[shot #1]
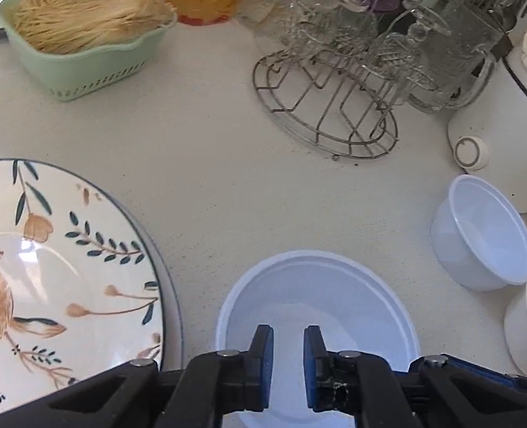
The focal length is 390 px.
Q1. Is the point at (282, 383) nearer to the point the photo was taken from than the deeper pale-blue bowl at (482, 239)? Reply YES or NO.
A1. YES.

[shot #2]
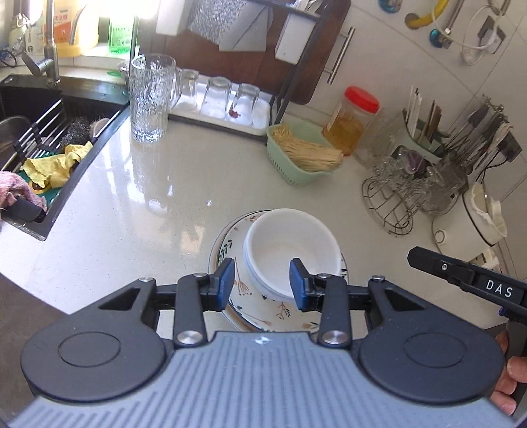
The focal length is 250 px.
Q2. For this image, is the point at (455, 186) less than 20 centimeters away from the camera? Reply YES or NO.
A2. NO.

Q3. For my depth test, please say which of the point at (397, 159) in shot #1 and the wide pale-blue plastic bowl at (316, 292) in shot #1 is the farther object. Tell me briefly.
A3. The point at (397, 159) in shot #1 is further.

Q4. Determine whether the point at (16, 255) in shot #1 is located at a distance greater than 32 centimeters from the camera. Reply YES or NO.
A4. NO.

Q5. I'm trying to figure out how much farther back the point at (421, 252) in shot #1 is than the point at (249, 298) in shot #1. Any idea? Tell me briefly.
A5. Approximately 12.1 centimeters.

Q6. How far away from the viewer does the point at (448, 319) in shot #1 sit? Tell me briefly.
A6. 29.8 centimeters, roughly.

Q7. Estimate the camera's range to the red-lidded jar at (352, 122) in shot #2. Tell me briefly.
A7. 54.3 centimeters from the camera.

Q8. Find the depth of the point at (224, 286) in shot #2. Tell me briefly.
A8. Roughly 10.7 centimeters from the viewpoint.

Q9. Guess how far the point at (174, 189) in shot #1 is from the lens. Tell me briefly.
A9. 28.2 centimeters, roughly.

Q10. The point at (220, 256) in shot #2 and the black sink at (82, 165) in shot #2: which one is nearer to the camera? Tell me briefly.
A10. The point at (220, 256) in shot #2 is in front.

